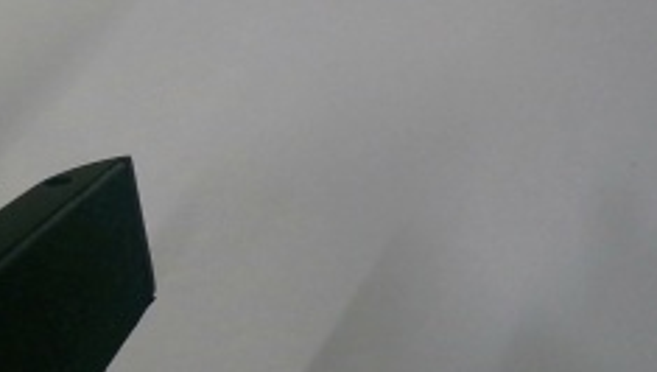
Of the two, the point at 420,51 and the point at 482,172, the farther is the point at 420,51.
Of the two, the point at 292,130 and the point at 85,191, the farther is the point at 292,130.
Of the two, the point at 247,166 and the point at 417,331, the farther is the point at 247,166.
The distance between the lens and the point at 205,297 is 151 mm.
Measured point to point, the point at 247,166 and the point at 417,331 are 67 mm apart.
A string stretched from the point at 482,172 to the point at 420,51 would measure 45 mm.
